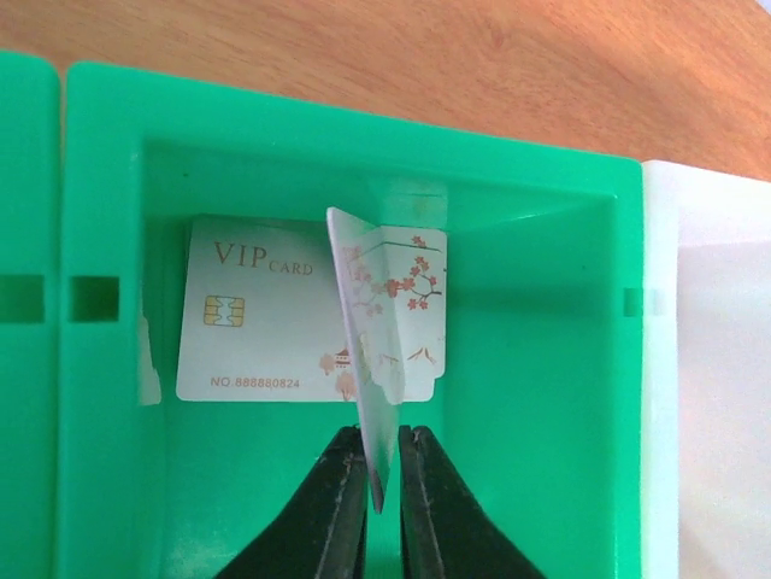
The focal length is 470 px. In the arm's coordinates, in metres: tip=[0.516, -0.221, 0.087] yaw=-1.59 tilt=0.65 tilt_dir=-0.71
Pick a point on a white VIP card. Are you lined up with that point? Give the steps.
White VIP card: pixel (259, 319)
Spot straight below the gripper: (301, 396)
Offset right in the picture ≈ -0.013 m
Offset up in the picture ≈ 0.025 m
Picture right, in the arm's axes = (cos(yaw), sin(yaw)) = (cos(-1.59), sin(-1.59)) = (-0.019, -1.000)
Picture up, in the arm's axes = (-sin(yaw), cos(yaw)) = (1.000, -0.019)
Move = offset right · picture right + offset up · picture up = -0.013 · (-0.019, -1.000) + 0.025 · (1.000, -0.019) = (0.025, 0.013) m
Target = tip + move = (0.516, -0.221) + (0.025, 0.013) = (0.541, -0.208) m
Distance to move = √(0.025² + 0.013²) = 0.028 m
Lined up (within 0.02 m)? 0.028 ≥ 0.02, so no
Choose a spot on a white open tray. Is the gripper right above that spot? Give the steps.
White open tray: pixel (711, 363)
Spot straight below the gripper: (301, 396)
Offset right in the picture ≈ 0.178 m
Offset up in the picture ≈ 0.004 m
Picture right, in the arm's axes = (cos(yaw), sin(yaw)) = (cos(-1.59), sin(-1.59)) = (-0.019, -1.000)
Picture up, in the arm's axes = (-sin(yaw), cos(yaw)) = (1.000, -0.019)
Move = offset right · picture right + offset up · picture up = 0.178 · (-0.019, -1.000) + 0.004 · (1.000, -0.019) = (0.001, -0.178) m
Target = tip + move = (0.516, -0.221) + (0.001, -0.178) = (0.517, -0.399) m
Distance to move = √(0.001² + (-0.178)²) = 0.178 m
Lined up (within 0.02 m)? 0.178 ≥ 0.02, so no
